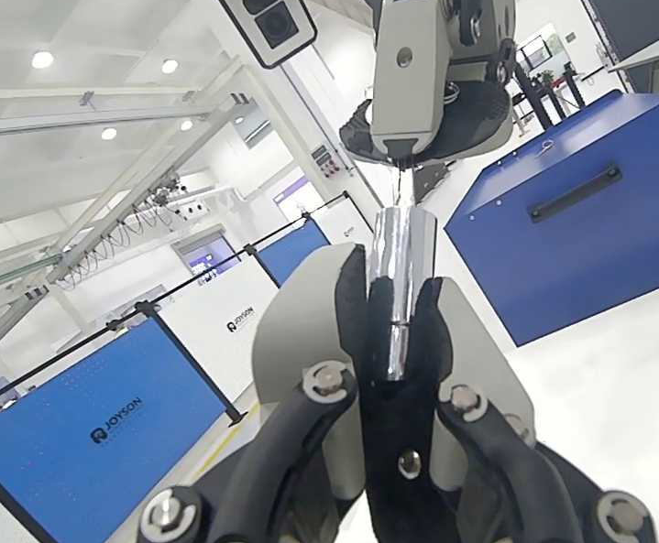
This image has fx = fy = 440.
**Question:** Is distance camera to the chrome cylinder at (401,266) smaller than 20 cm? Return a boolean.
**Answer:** true

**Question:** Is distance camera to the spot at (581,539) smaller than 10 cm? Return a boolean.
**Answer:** true

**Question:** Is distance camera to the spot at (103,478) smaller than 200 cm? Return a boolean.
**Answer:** false

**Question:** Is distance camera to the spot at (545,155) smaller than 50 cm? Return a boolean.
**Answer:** false

